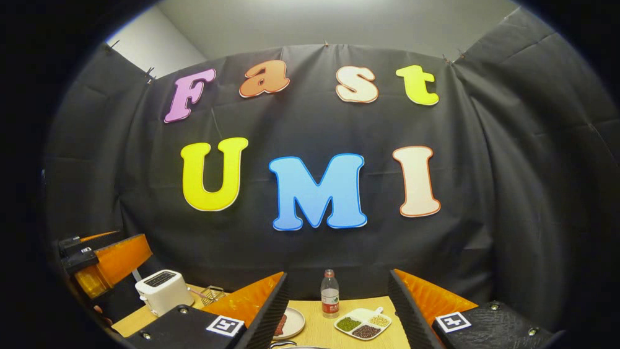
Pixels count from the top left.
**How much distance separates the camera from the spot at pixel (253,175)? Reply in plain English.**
The camera is 71.1 cm from the spot at pixel (253,175).

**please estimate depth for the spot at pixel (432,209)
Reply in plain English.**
I'd say 63.4 cm.

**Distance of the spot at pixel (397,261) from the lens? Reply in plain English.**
Looks like 62.5 cm.

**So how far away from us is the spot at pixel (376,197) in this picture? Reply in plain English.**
It's about 67.2 cm away.

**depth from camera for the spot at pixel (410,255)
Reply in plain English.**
Close to 61.9 cm.

